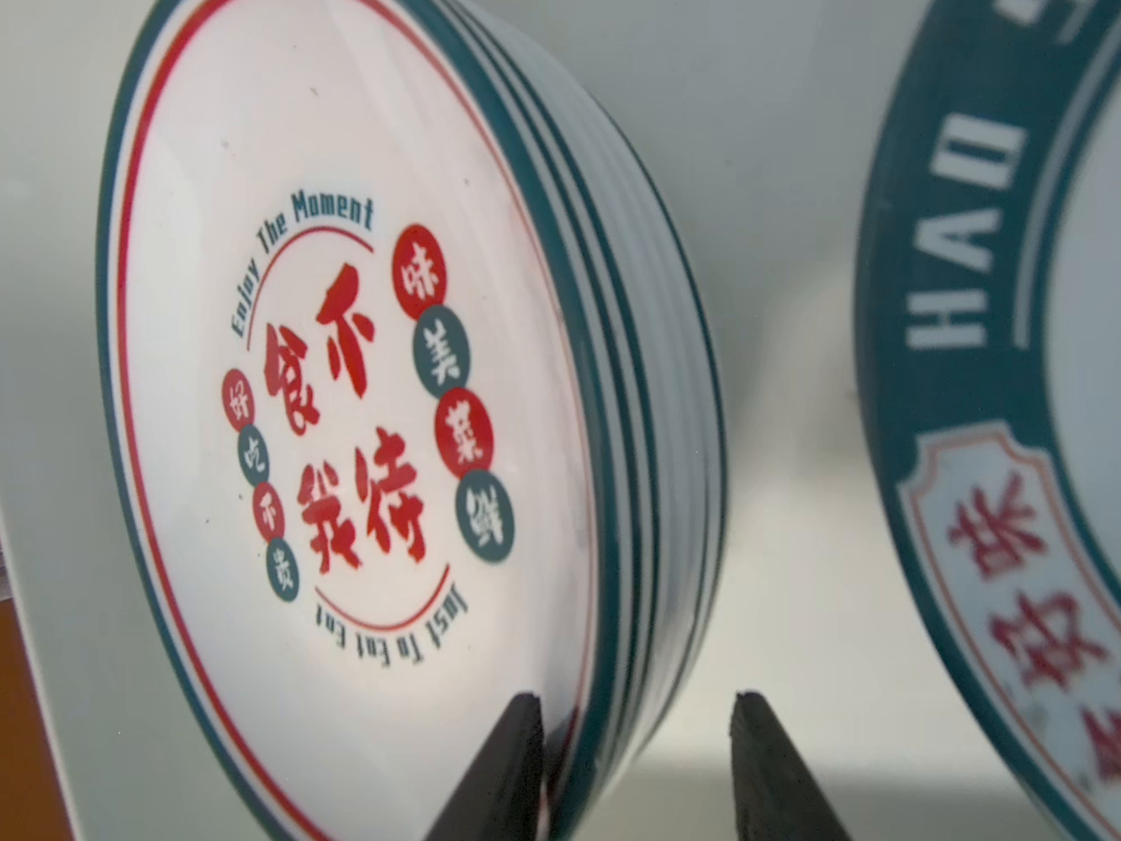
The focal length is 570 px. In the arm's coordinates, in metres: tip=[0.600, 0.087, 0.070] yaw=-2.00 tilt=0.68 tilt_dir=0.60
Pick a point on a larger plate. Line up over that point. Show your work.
Larger plate: pixel (984, 261)
Spot straight below the gripper: (629, 723)
Error right in the image ≈ 0.045 m
Error up in the image ≈ 0.070 m
Image right, in the arm's axes = (cos(yaw), sin(yaw)) = (cos(-2.00), sin(-2.00)) = (-0.416, -0.909)
Image up, in the arm's axes = (-sin(yaw), cos(yaw)) = (0.909, -0.416)
Move = error right · image right + error up · image up = 0.045 · (-0.416, -0.909) + 0.070 · (0.909, -0.416) = (0.045, -0.070) m
New position = tip + move = (0.600, 0.087) + (0.045, -0.070) = (0.645, 0.017) m
Length of the move = √(0.045² + (-0.070)²) = 0.083 m
Lined up to begin with (within 0.02 m)? 0.083 ≥ 0.02, so no
